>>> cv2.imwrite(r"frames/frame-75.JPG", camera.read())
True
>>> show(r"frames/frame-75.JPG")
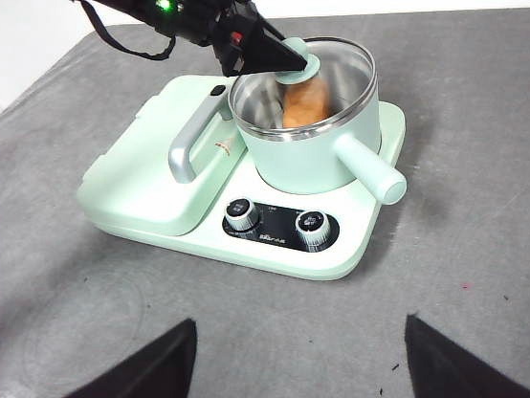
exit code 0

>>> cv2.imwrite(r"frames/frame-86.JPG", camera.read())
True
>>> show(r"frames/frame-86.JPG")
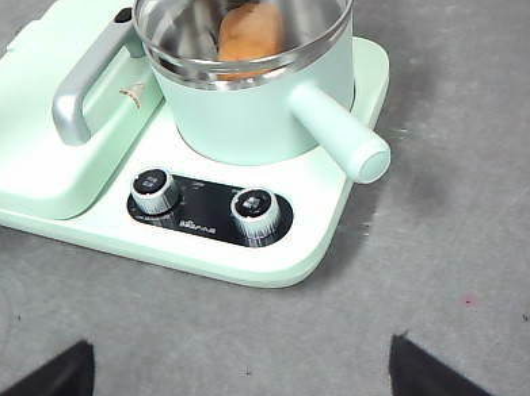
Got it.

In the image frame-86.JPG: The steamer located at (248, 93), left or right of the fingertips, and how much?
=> right: 0.7 centimeters
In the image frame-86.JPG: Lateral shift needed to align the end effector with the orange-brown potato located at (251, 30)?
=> right: 0.9 centimeters
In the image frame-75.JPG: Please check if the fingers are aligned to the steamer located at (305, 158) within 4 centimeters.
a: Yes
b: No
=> a
